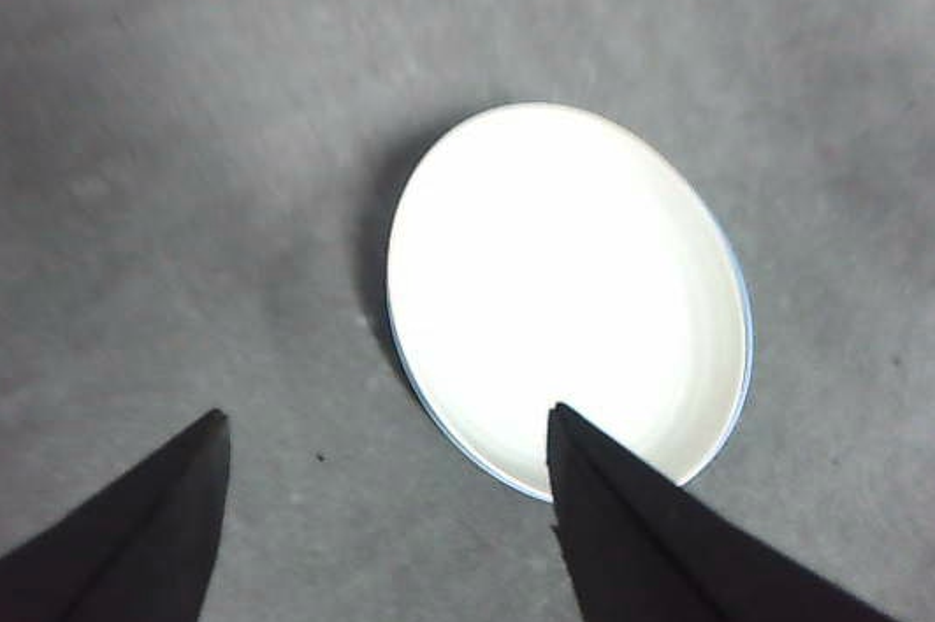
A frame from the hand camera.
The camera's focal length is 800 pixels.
Prompt: What's the approach-axis offset to the white plate at column 565, row 290 from the fingertips?
Response: 29.1 centimetres

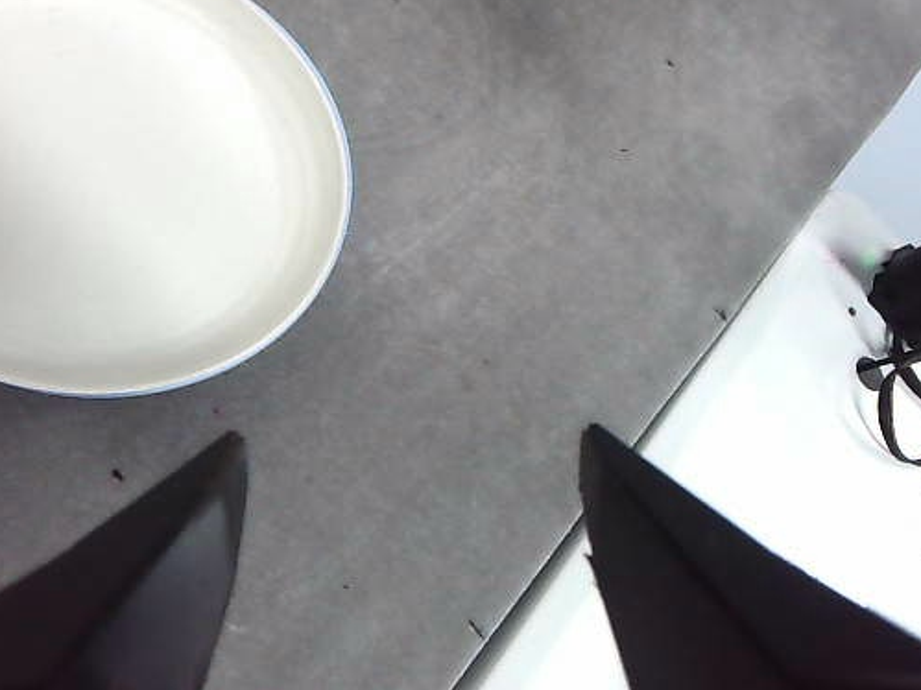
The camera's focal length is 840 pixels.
Prompt: What's the approach-axis offset to the white plate at column 72, row 161 from the fingertips?
Response: 22.8 centimetres

